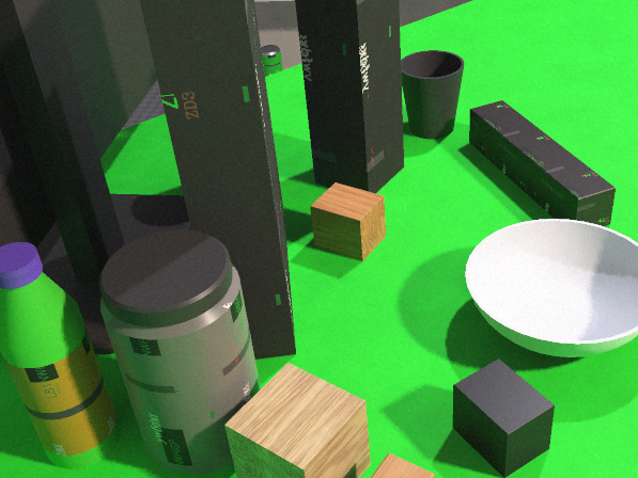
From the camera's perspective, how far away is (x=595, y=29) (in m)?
1.10

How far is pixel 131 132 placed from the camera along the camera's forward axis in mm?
977

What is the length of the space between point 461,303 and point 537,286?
66mm

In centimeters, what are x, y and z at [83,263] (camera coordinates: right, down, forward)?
(-20.6, 2.1, 73.2)

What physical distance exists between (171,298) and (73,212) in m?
0.25

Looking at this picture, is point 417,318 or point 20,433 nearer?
point 20,433

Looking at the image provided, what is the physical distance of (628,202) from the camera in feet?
2.56

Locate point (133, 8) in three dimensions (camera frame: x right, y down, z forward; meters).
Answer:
(-0.189, -0.236, 0.851)

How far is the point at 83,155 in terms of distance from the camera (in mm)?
699

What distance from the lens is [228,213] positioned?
0.57 metres

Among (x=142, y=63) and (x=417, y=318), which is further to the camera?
(x=142, y=63)

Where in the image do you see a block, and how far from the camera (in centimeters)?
(299, 437), 50.9 centimeters

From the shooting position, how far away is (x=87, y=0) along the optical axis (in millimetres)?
753

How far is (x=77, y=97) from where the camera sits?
68.5 centimetres

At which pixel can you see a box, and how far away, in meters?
(352, 81), 0.751 meters

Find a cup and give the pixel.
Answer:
(432, 94)

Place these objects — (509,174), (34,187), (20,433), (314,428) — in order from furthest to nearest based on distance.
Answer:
1. (509,174)
2. (34,187)
3. (20,433)
4. (314,428)

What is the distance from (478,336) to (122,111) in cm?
42.2

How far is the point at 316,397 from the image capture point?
1.753ft

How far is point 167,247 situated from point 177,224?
0.27 metres
